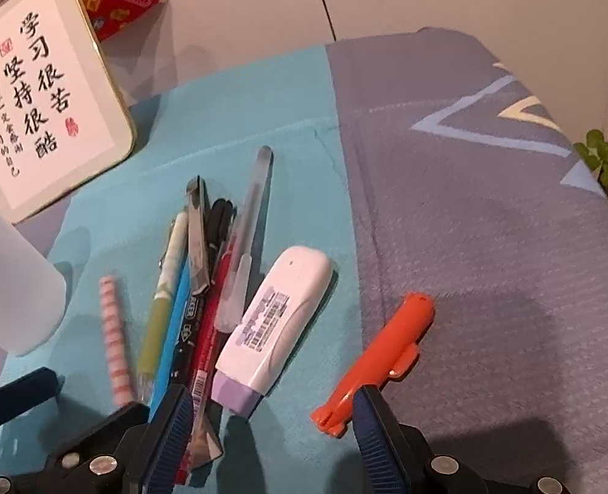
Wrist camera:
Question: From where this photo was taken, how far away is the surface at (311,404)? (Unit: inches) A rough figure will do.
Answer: 5 inches.

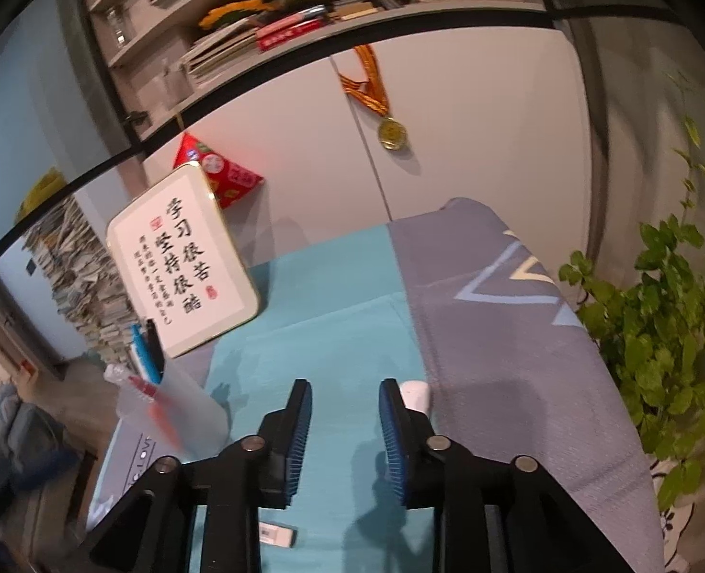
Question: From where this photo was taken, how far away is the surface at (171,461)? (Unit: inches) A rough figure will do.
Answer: 2 inches.

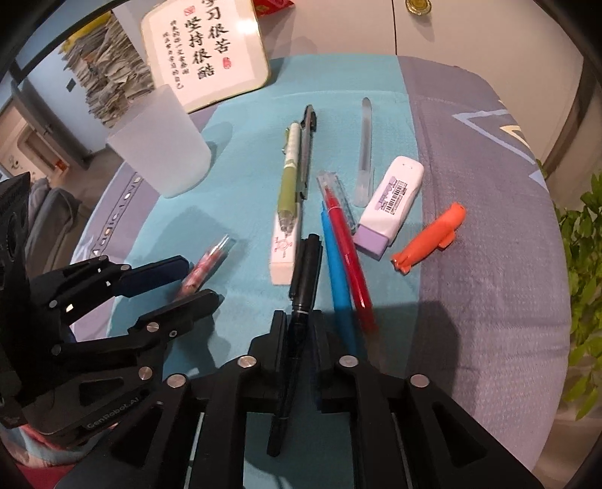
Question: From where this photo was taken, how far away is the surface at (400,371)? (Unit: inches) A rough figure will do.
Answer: 4 inches.

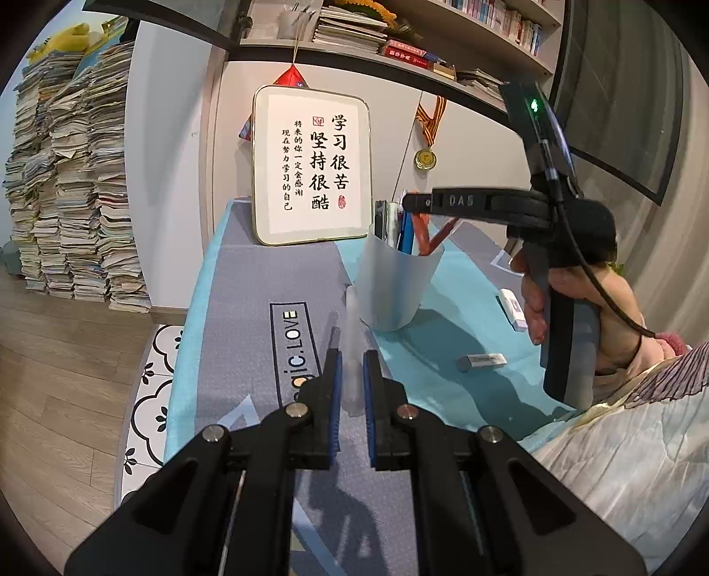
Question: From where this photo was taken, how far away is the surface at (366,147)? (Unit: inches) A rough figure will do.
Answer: 16 inches.

